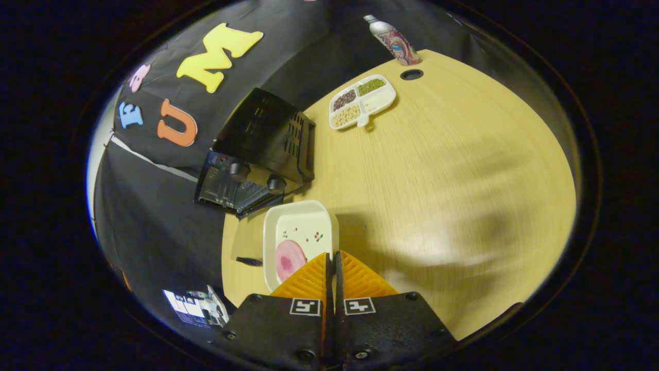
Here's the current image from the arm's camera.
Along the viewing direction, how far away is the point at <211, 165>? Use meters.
approximately 0.215 m
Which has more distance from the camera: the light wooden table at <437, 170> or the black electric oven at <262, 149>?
the black electric oven
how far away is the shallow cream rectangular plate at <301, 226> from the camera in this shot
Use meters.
approximately 0.202 m
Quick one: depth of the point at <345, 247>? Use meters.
approximately 0.210 m
